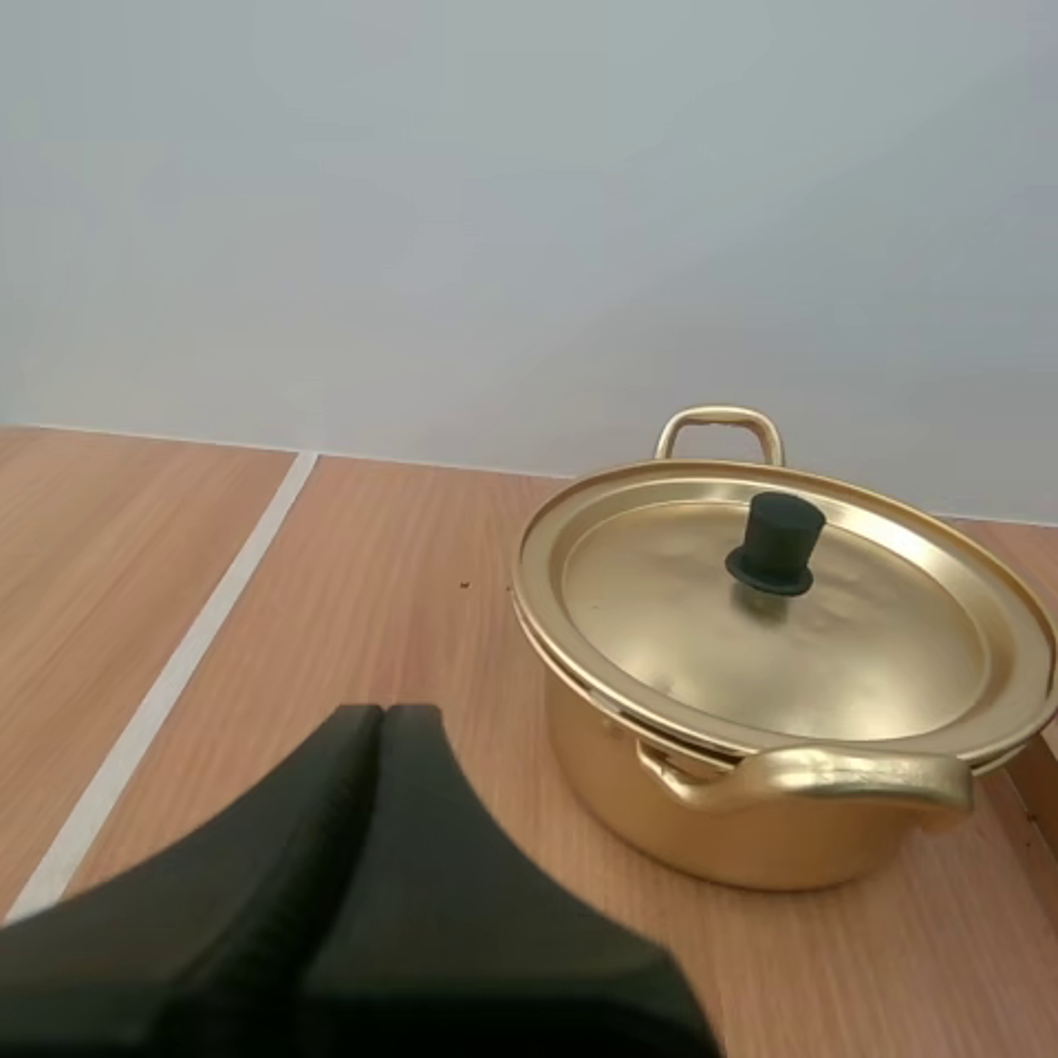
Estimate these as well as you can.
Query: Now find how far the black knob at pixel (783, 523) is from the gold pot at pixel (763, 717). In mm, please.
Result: 63 mm
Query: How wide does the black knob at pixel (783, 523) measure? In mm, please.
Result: 20 mm
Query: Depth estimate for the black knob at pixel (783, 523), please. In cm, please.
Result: 26.1 cm
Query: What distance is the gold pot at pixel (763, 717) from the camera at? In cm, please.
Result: 23.0 cm
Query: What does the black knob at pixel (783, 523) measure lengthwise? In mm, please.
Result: 31 mm
